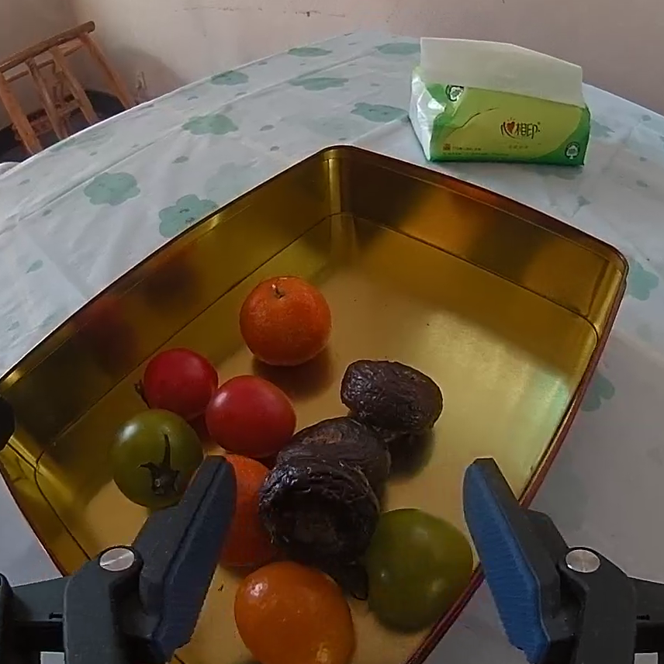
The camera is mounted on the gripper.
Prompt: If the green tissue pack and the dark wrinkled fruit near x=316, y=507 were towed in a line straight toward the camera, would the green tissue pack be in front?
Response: No.

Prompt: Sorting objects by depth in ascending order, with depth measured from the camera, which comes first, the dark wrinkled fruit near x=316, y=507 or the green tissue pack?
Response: The dark wrinkled fruit.

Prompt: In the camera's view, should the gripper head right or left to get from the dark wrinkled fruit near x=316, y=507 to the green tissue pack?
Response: Right.

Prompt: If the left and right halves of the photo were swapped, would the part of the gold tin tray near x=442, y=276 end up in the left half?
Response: Yes.

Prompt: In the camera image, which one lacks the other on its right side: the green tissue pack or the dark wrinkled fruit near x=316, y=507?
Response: The green tissue pack.

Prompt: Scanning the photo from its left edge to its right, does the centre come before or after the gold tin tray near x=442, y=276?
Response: Before.

